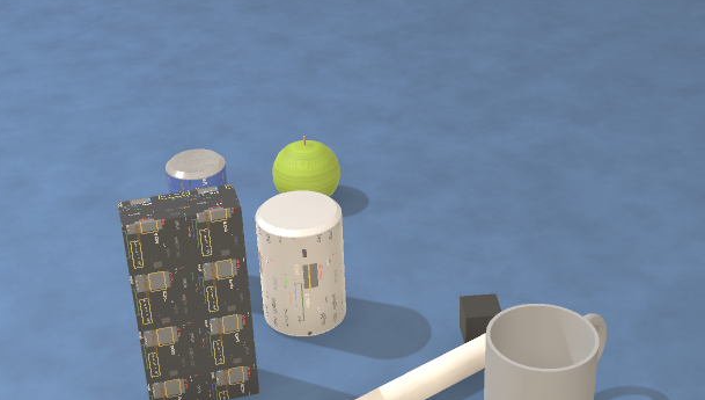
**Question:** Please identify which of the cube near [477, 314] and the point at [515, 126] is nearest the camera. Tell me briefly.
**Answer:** The cube near [477, 314] sits closer.

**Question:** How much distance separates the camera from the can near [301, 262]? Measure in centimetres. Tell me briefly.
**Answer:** Maybe 89.5 cm.

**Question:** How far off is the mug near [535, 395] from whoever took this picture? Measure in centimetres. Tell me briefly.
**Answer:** 77.2 cm or so.

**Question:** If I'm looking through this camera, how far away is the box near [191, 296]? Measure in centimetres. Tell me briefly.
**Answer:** I'd estimate 81.2 cm.

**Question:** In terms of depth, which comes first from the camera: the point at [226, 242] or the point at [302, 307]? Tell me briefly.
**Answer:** Pretty sure it's the point at [226, 242].

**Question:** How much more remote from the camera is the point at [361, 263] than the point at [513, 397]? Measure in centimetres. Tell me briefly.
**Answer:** Depth difference is 25.6 cm.

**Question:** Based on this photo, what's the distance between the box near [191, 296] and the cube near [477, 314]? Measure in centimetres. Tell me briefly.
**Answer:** Best guess: 24.8 cm.

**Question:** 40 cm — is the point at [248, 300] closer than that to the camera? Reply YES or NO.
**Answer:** NO.

